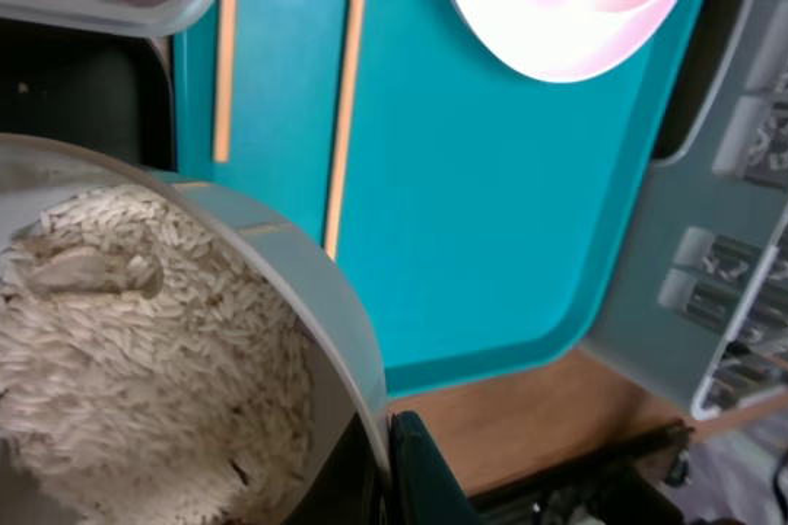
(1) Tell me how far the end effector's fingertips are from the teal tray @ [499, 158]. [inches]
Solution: About 8.9 inches straight-line.
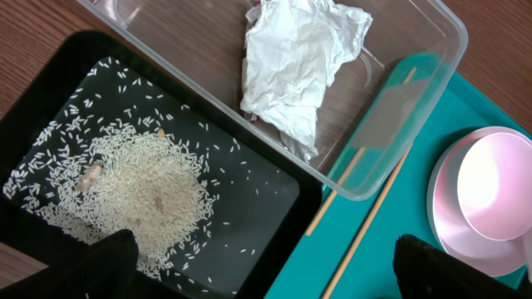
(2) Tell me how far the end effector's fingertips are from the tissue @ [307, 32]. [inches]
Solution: About 8.7 inches straight-line.
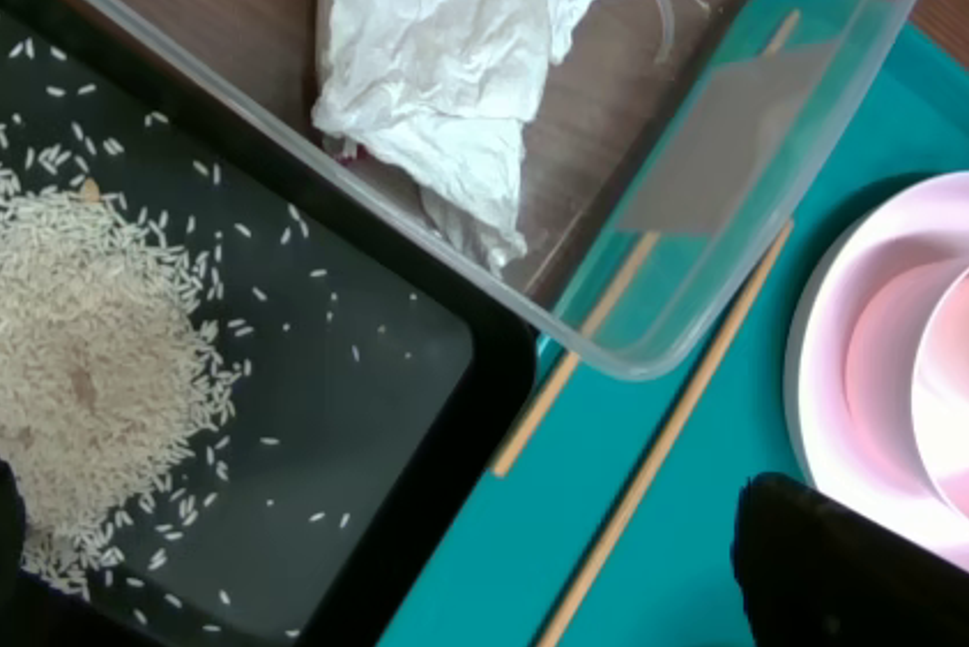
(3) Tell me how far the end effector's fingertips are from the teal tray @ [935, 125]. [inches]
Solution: About 14.6 inches straight-line.
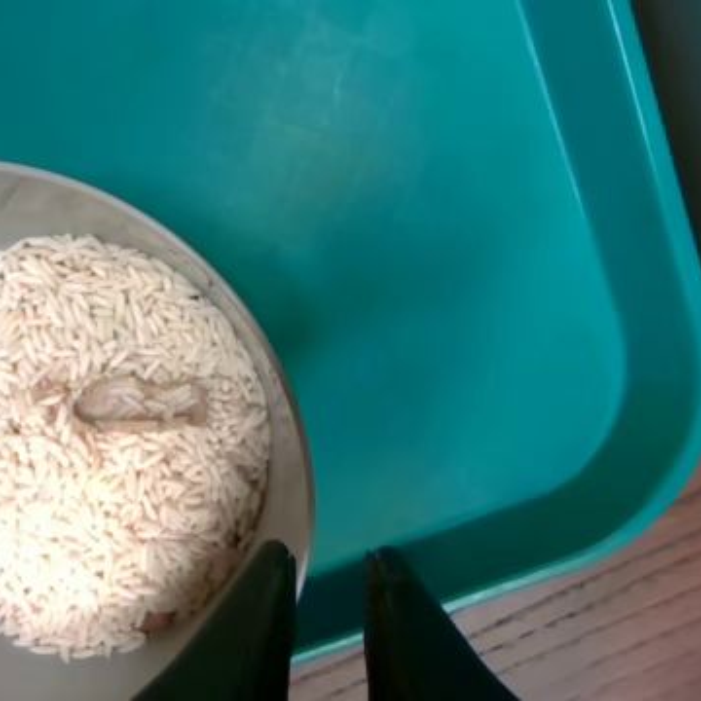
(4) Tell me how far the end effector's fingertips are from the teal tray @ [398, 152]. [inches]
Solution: About 4.0 inches straight-line.
